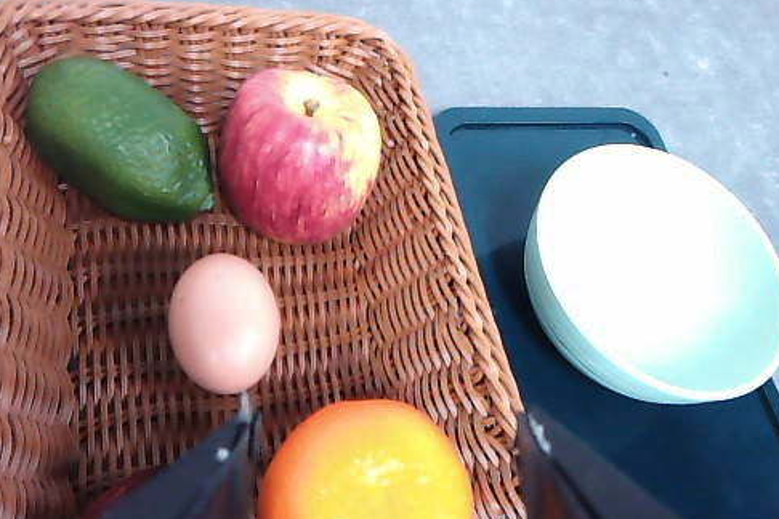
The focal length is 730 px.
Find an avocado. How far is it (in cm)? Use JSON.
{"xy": [116, 138], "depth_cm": 29.3}
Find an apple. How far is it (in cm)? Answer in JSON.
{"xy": [302, 136], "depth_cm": 29.6}
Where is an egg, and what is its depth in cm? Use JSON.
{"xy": [223, 309], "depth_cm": 28.5}
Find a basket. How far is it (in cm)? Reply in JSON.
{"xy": [71, 394], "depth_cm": 28.7}
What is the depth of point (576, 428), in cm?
36.5
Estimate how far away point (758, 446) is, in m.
0.393
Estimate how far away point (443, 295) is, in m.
0.316
